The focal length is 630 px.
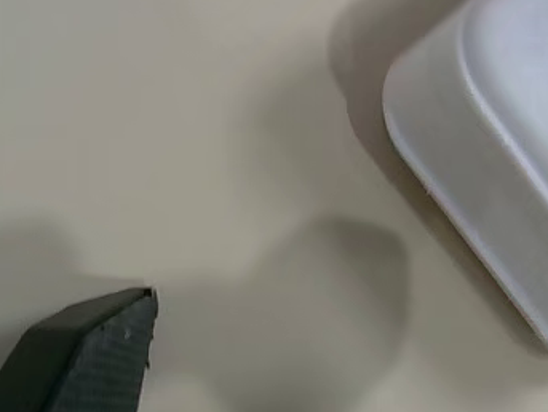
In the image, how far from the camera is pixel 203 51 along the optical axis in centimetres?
11.5

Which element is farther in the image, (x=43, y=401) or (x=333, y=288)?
(x=333, y=288)

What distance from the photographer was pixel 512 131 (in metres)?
0.107

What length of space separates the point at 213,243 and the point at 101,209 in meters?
0.019

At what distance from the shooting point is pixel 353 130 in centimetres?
12.5

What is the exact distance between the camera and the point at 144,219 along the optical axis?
0.337ft

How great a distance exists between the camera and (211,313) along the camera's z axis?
10.3 cm

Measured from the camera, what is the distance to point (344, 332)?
113 mm

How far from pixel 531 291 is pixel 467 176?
28 millimetres

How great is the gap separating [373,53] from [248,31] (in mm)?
27

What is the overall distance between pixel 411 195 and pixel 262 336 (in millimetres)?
43

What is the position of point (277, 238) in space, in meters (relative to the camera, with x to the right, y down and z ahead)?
(0.001, 0.006, 0.112)

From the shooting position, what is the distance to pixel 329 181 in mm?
119

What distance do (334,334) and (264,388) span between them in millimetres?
17

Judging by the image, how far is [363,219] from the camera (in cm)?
12.0

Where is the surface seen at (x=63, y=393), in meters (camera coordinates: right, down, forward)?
(-0.022, 0.020, 0.067)

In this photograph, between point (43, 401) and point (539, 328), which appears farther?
point (539, 328)

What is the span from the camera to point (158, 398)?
9.6 cm

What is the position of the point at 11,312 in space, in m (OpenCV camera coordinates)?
(-0.037, 0.015, 0.091)

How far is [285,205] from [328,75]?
0.029 metres
